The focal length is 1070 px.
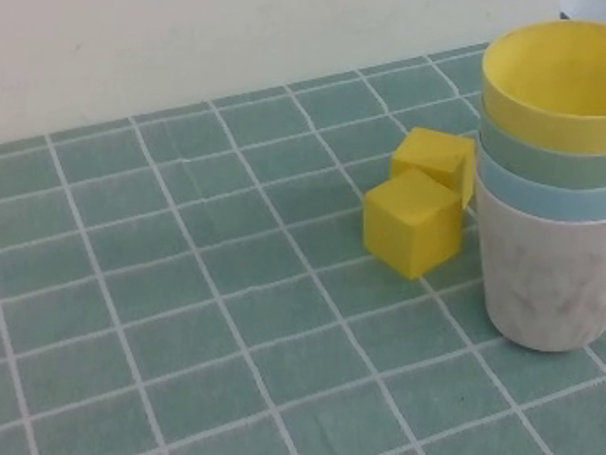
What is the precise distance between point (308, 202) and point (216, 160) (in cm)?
6.9

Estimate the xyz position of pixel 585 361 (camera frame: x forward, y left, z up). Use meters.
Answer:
(0.474, -0.128, -0.061)

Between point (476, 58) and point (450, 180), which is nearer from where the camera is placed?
point (450, 180)

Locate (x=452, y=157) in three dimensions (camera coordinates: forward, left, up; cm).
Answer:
(54.6, -7.7, 3.6)

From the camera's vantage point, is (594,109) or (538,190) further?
(594,109)

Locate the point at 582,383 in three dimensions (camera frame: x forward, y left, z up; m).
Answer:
(0.464, -0.123, -0.069)

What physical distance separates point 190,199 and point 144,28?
116mm

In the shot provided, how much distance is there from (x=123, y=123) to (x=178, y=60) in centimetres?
5.0

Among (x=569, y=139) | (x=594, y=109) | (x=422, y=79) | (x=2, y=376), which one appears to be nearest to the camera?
(x=569, y=139)

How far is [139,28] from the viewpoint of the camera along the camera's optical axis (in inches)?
25.12

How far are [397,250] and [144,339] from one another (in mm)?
127

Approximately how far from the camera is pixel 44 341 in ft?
1.660

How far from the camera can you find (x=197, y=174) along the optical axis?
0.611 meters

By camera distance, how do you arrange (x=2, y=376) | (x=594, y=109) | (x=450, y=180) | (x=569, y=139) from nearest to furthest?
(x=569, y=139) < (x=594, y=109) < (x=2, y=376) < (x=450, y=180)

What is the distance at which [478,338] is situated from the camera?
0.491m

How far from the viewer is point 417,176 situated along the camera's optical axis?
53.5 cm

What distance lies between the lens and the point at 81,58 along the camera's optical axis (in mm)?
636

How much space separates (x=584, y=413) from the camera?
45.0 centimetres

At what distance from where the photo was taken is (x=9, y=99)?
63.6cm

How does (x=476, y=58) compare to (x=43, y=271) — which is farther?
(x=476, y=58)

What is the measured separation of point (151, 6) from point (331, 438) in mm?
301

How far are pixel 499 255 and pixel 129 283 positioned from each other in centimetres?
19.1

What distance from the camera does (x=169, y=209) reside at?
1.918ft
